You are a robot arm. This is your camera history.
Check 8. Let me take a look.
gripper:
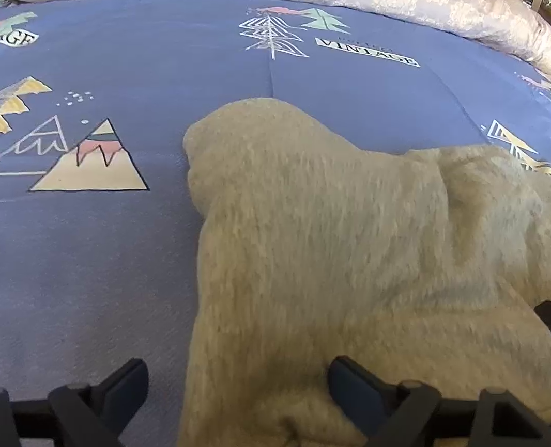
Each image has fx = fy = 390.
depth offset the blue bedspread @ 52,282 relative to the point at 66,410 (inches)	4.5
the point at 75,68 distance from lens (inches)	15.4
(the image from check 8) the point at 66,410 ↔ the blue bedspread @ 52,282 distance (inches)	5.4
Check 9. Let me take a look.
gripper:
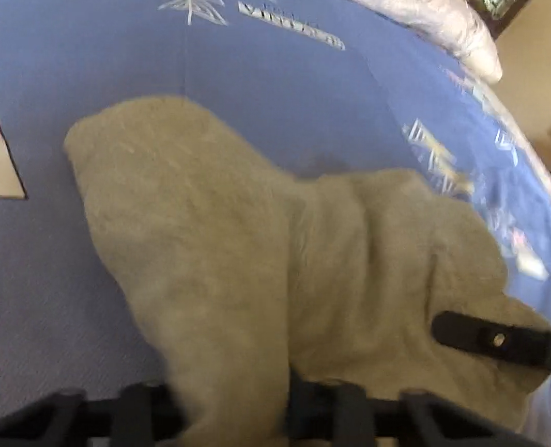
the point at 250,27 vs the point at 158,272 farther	point at 250,27
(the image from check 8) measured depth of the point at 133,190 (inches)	9.9
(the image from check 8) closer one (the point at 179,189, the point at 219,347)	point at 219,347
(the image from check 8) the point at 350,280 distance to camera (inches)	6.1
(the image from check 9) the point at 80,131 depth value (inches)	6.7
